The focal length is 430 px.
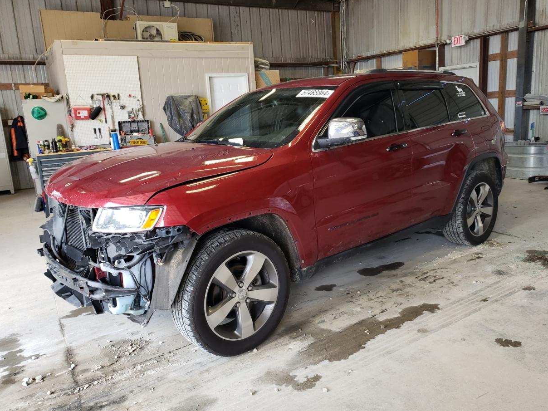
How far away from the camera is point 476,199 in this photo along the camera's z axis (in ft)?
13.4

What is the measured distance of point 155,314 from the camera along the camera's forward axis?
3205 millimetres

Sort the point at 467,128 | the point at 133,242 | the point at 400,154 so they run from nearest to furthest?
the point at 133,242, the point at 400,154, the point at 467,128

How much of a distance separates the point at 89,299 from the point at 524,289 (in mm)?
3118

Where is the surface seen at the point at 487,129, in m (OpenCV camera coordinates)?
(2.05, -0.73, 4.07)

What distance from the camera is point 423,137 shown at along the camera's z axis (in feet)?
11.3

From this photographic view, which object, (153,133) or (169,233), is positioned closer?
(169,233)

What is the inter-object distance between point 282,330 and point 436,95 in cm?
241

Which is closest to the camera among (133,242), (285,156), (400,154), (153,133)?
(133,242)

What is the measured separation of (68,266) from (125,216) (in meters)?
0.76

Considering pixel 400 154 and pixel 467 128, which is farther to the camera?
pixel 467 128

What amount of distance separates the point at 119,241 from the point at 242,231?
674mm

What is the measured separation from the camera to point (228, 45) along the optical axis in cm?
923

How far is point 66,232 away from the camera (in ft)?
8.85

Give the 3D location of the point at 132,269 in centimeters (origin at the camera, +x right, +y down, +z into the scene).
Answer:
(-75, 34, 226)

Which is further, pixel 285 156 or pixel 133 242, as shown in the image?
pixel 285 156

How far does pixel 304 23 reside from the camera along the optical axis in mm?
13692

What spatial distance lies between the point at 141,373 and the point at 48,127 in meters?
7.64

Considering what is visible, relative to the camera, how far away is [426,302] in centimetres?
315

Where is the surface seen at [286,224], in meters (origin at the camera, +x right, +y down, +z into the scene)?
(0.08, 0.12, 2.64)

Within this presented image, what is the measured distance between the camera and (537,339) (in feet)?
8.55

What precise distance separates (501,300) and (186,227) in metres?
2.39

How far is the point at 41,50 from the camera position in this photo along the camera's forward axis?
414 inches
